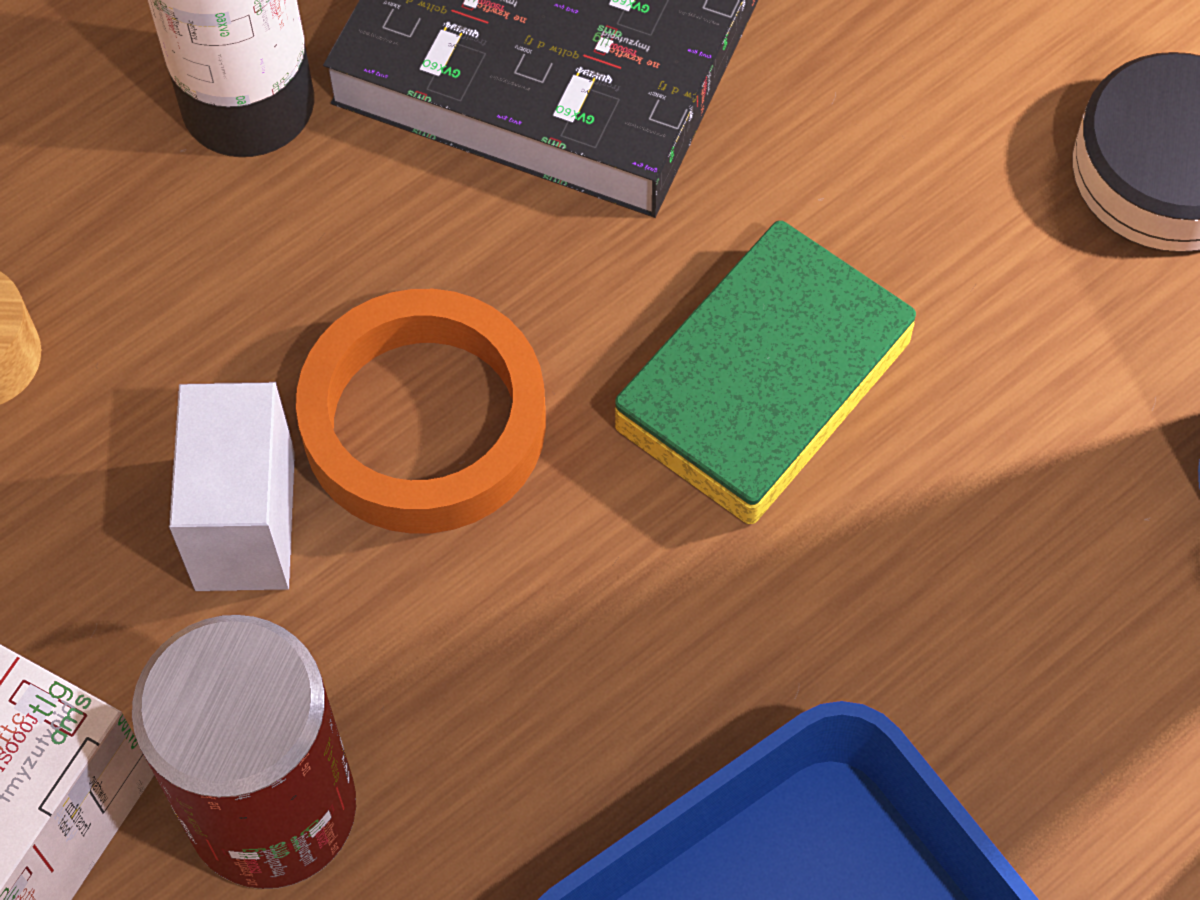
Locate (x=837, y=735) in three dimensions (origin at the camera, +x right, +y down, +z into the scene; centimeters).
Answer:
(9.0, 10.8, 91.1)

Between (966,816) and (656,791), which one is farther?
(656,791)

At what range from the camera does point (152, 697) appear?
2.708 ft

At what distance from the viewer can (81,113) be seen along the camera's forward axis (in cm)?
107.7

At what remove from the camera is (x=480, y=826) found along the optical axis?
3.054ft

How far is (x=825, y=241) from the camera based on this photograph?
1.045m

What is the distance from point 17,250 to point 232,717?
0.313 m

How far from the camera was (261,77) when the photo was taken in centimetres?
101.8

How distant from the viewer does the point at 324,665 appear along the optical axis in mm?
961

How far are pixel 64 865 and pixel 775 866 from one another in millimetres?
267

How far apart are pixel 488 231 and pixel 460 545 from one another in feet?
0.490

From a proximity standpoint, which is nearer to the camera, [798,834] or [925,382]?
[798,834]

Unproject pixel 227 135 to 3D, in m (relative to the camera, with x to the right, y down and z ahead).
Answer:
(-0.162, -0.137, 1.051)

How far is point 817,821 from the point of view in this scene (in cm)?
92.8

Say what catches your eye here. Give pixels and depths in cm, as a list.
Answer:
- sponge (764, 371): 98.8 cm

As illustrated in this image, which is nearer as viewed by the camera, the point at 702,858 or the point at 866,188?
the point at 702,858

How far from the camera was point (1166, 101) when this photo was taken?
3.392ft

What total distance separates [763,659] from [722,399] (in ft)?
0.353
